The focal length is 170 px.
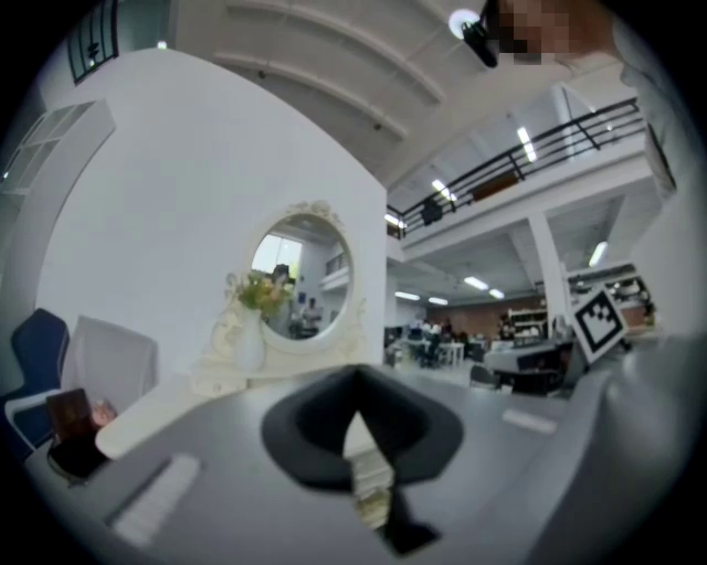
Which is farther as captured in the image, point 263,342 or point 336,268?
point 336,268

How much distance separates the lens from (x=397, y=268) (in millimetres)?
3821

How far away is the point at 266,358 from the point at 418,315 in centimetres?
654.2

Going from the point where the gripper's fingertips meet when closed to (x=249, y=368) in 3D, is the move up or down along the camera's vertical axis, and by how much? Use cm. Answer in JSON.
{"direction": "down", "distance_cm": 19.4}

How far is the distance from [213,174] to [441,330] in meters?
6.837

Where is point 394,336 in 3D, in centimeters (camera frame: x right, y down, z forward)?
(114.6, 144.5, 443.4)

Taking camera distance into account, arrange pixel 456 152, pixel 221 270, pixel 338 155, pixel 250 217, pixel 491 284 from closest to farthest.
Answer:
pixel 221 270, pixel 250 217, pixel 338 155, pixel 456 152, pixel 491 284

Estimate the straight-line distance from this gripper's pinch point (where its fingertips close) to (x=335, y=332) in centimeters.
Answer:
58.3

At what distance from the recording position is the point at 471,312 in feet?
19.026

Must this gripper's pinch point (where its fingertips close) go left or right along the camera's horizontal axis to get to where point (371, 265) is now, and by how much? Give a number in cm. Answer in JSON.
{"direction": "right", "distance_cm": 8.4}

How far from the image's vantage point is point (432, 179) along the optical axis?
4432 millimetres

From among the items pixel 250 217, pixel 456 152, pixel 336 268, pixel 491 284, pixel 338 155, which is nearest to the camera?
pixel 250 217

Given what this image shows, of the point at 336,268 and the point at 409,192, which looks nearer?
the point at 336,268

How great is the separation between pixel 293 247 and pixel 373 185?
27.84 inches

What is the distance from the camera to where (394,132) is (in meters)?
3.511

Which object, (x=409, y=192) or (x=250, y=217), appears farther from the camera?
(x=409, y=192)

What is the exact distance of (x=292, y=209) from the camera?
0.632 meters

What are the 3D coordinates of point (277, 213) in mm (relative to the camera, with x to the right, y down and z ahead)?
(-298, -279, 597)

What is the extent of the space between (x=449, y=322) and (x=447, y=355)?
167.4cm

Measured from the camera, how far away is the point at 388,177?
160.33 inches

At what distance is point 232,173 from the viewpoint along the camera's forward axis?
515 millimetres

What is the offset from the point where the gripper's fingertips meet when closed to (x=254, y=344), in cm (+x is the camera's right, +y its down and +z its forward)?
(-31.0, 13.3, 34.1)

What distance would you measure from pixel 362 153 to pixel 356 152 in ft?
0.660

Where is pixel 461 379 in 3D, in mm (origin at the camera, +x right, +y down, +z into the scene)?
(2653, 2350, 3368)

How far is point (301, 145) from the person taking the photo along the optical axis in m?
0.714

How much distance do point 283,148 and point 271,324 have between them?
0.823 m

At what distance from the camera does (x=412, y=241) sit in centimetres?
300.6
